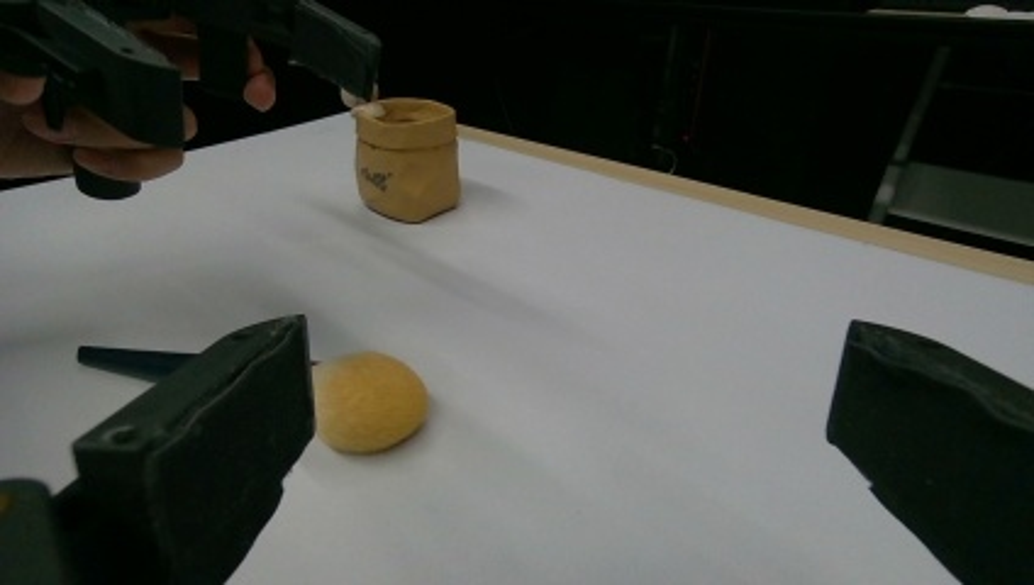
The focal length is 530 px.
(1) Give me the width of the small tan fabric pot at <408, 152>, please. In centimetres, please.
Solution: 7.6
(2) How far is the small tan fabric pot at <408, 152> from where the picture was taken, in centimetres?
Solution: 38.4
